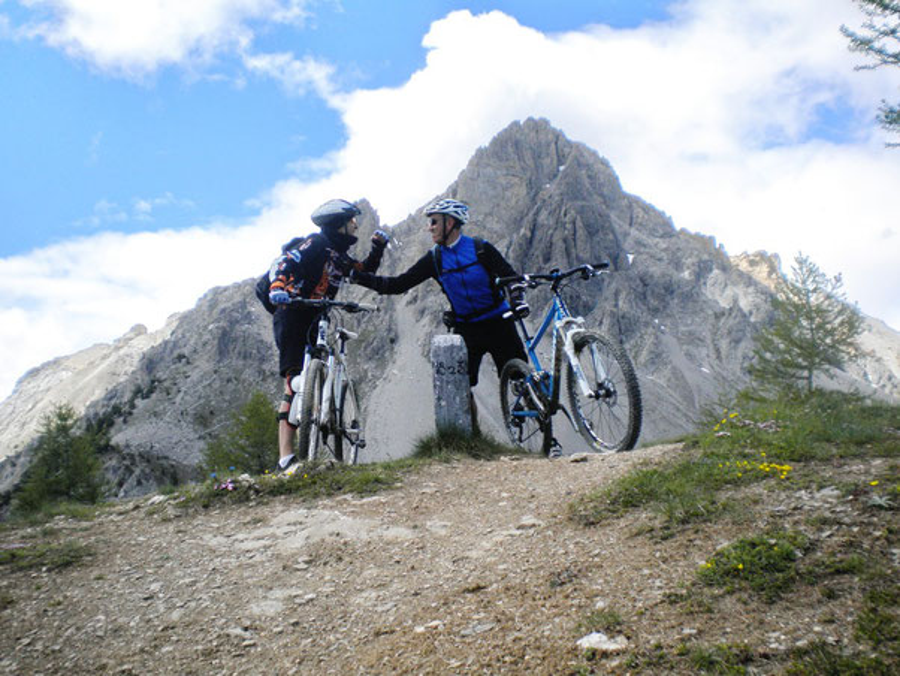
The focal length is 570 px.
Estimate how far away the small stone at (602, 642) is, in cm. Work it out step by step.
Edge pixels: (577, 640), (628, 644)
Actual size ≈ 23.2 cm
Size in the image = √((628 − 577)² + (644 − 640)²) = 51 px
Depth = focal length × actual size ÷ size in the image = 570 × 23.2 ÷ 51 = 259.3 cm
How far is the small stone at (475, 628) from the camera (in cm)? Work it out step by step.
Edge pixels: (460, 633), (494, 624)
Actual size ≈ 18.8 cm
Size in the image = √((494 − 460)² + (633 − 624)²) = 35 px
Depth = focal length × actual size ÷ size in the image = 570 × 18.8 ÷ 35 = 306.2 cm
